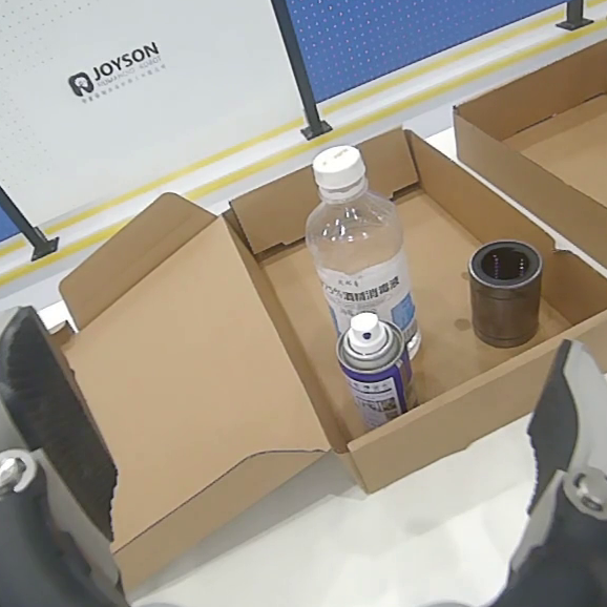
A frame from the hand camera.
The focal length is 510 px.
Estimate the physical length of the dark cylinder at (508,292) from the picture. Roughly is fine.
=> The physical length of the dark cylinder at (508,292) comes to roughly 8 cm.
Estimate, in the real 3D scene, the distance from the blue spray can at (374,368) to the dark cylinder at (508,292). Roughly is fine.
=> The distance from the blue spray can at (374,368) to the dark cylinder at (508,292) is 12 cm.
Report the depth value at the blue spray can at (374,368). Roughly is fine.
=> The blue spray can at (374,368) sits 30 cm from the camera.
